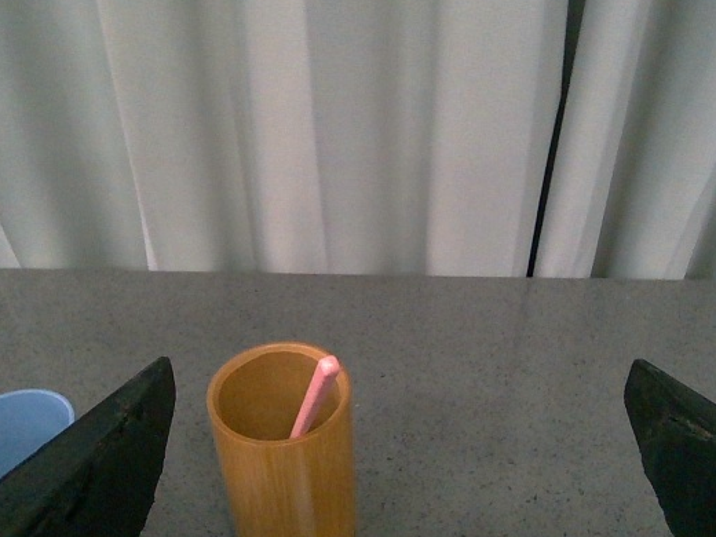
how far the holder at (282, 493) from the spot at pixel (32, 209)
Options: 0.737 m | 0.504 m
0.504 m
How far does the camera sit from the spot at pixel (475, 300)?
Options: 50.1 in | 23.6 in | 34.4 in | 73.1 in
23.6 in
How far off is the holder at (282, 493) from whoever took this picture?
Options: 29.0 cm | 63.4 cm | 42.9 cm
29.0 cm
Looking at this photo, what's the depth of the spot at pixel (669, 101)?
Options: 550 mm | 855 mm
550 mm
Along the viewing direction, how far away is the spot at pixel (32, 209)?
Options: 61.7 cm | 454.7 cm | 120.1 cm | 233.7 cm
61.7 cm
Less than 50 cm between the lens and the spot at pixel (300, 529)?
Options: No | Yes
Yes
